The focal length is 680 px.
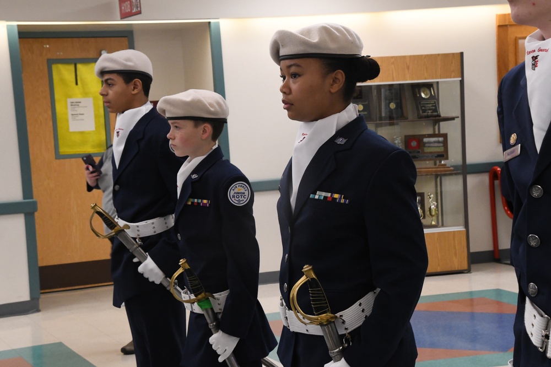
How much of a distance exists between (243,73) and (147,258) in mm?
3561

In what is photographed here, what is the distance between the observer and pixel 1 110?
562cm

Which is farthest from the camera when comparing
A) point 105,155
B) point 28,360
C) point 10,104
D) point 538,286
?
point 10,104

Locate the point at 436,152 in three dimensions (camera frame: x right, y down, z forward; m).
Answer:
(1.53, -0.30, 6.44)

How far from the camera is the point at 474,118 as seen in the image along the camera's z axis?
22.1ft

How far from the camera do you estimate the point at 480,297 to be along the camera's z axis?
17.7ft

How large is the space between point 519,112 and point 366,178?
36 centimetres

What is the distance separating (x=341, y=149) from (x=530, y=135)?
43cm

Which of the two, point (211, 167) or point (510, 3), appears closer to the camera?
point (510, 3)

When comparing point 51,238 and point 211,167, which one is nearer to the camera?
point 211,167

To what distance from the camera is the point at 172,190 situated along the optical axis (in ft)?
10.1

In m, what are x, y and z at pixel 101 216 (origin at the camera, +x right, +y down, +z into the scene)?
(-0.77, 0.15, 3.01)

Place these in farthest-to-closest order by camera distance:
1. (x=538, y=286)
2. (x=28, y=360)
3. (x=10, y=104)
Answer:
(x=10, y=104), (x=28, y=360), (x=538, y=286)

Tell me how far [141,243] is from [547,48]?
2.11 meters

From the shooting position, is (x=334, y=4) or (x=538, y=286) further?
(x=334, y=4)

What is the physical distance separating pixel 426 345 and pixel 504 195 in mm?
2414

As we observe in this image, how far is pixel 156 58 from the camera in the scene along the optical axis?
6.75 metres

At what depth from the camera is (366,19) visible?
21.2 feet

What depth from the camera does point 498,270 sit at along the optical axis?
21.1ft

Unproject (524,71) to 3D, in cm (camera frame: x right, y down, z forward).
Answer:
(55, -25, 151)

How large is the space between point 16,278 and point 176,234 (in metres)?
3.53

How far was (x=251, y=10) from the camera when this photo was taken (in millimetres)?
6102

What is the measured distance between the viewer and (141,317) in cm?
304
